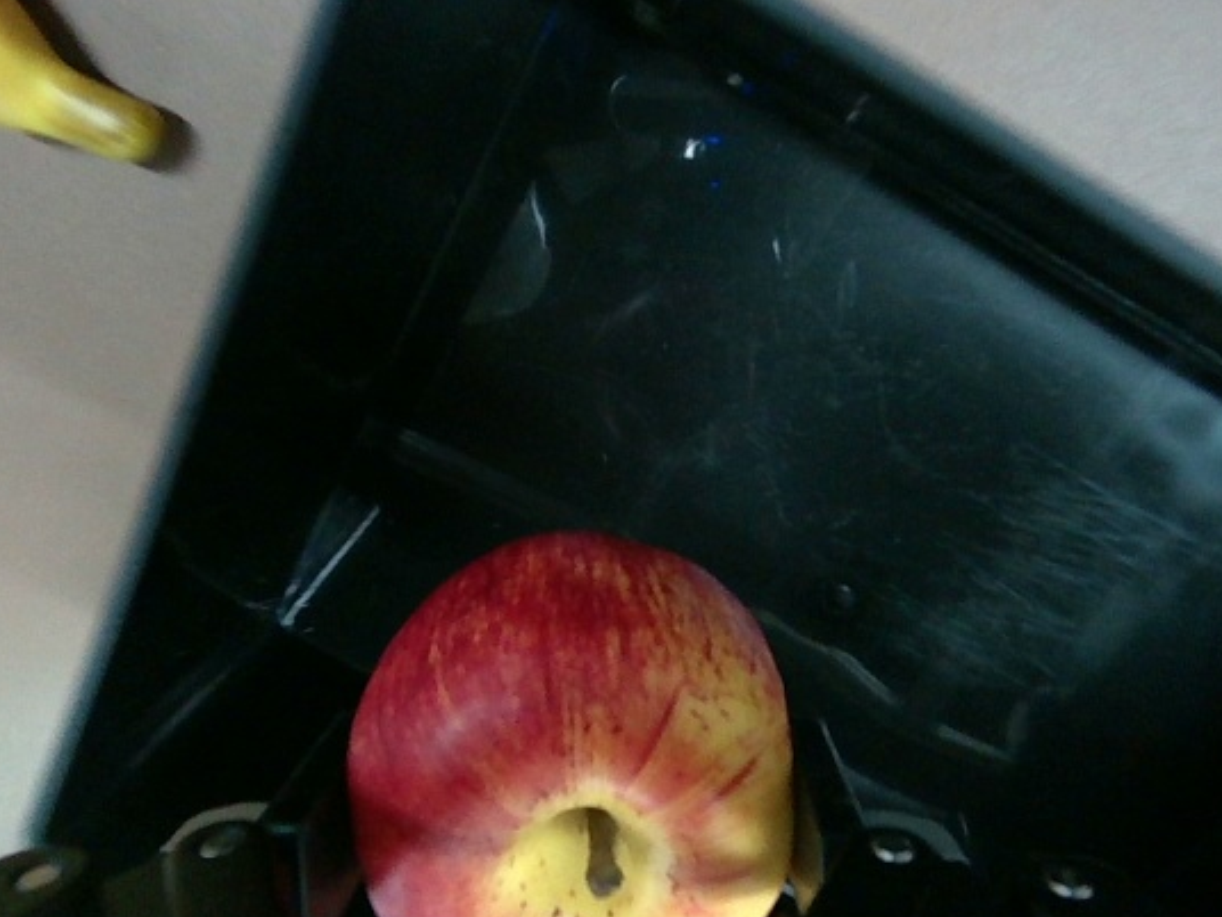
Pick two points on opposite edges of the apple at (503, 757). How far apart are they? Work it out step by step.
Actual size ≈ 6.7 cm
Opposite edges: (347, 757), (792, 757)
Size in pixels = 792 - 347 = 445 px
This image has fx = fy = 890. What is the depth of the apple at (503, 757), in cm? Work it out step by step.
Distance from the camera = focal length · actual size / size in pixels = 890 · 6.7 / 445 = 13.4 cm
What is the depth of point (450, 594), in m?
0.14
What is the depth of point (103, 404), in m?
0.28
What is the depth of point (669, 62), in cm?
22.2
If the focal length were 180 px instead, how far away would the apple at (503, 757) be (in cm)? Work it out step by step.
Distance from the camera = focal length · actual size / size in pixels = 180 · 6.7 / 445 = 2.7 cm
